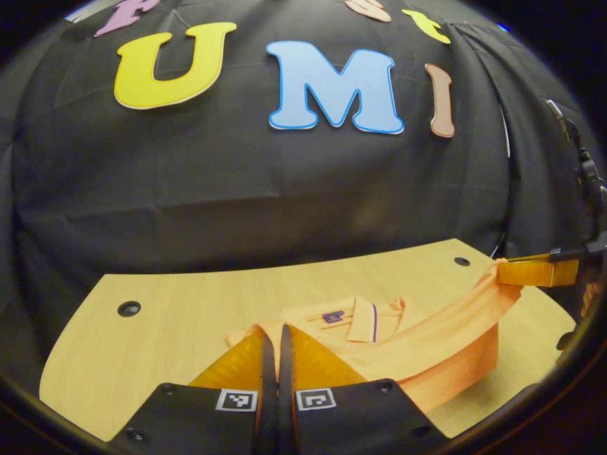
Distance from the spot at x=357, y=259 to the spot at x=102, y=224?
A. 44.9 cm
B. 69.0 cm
B.
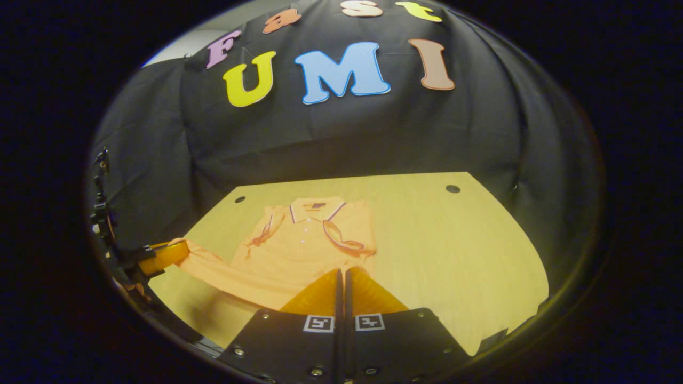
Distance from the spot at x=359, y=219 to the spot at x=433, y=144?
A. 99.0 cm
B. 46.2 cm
B.
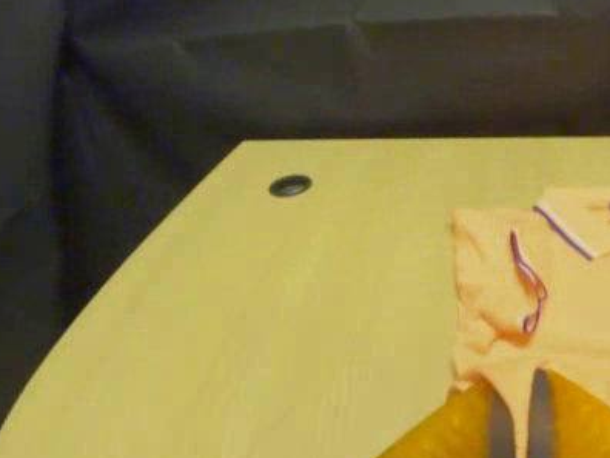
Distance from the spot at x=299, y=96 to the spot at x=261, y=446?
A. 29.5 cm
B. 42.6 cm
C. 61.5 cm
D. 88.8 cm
C.
